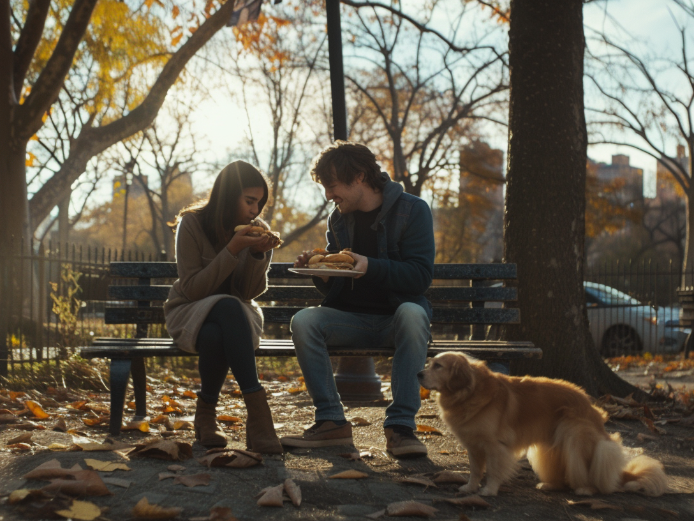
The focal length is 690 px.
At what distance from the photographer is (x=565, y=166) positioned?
546 cm

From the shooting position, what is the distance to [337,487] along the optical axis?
9.58 feet

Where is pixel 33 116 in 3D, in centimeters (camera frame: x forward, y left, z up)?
(921, 430, 197)

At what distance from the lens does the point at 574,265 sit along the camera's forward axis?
17.8 ft

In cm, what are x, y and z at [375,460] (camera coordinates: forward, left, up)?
(344, -14, -99)

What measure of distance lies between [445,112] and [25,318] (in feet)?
50.3

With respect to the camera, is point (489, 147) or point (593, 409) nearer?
point (593, 409)

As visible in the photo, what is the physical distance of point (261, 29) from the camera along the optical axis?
1273 cm

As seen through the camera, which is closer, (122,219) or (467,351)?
(467,351)

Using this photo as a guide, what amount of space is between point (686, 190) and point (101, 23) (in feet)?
66.6

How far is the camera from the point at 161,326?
9610 mm

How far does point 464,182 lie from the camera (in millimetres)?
30272

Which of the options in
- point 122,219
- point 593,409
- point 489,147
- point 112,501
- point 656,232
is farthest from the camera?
point 656,232

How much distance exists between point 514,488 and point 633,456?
2.81 ft

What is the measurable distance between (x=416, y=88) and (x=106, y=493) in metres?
17.7

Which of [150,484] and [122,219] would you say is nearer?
[150,484]

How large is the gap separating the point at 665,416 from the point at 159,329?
21.5 feet

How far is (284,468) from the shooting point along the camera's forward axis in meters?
3.18

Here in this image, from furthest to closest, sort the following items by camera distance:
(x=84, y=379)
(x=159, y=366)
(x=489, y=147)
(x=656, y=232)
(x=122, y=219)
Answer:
(x=656, y=232)
(x=122, y=219)
(x=489, y=147)
(x=159, y=366)
(x=84, y=379)

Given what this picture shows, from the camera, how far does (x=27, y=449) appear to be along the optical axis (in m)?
3.38

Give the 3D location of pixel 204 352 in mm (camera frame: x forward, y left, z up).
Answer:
(3581, 748, -484)

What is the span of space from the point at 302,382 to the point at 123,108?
16683mm

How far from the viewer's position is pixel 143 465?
3121mm
